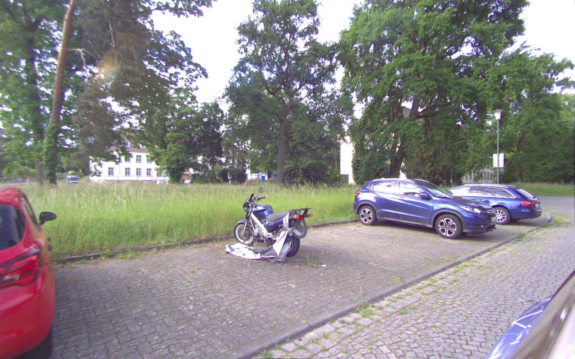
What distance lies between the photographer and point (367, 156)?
31.5 meters

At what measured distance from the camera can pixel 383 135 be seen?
28.9m

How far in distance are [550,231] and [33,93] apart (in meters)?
29.5

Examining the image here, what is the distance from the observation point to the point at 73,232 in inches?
236

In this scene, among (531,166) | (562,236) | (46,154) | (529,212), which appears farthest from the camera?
(531,166)

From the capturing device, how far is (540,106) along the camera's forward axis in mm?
48320

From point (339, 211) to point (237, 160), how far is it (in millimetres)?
38503

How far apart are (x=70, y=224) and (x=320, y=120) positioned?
21844 mm

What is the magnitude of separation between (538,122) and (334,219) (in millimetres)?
54586

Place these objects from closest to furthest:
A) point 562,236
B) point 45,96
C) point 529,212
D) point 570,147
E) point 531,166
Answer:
point 562,236, point 529,212, point 45,96, point 531,166, point 570,147

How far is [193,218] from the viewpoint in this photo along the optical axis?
7.77 meters

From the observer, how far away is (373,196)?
32.8 ft

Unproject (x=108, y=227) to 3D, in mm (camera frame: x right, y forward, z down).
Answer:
(-3703, 6283, 1054)

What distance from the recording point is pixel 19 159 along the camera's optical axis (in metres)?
21.8

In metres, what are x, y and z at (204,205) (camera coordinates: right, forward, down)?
(-2.15, 8.02, 0.77)

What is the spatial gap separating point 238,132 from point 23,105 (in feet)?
50.4

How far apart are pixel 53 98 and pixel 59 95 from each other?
1.40 feet

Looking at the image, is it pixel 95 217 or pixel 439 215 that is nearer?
pixel 95 217

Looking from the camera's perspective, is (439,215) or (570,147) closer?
(439,215)

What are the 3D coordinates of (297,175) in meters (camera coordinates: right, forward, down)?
(1.75, 36.83, -0.05)

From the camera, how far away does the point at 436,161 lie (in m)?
45.1

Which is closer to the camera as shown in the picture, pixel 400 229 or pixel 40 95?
pixel 400 229

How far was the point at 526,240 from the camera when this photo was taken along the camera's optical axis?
26.5 feet
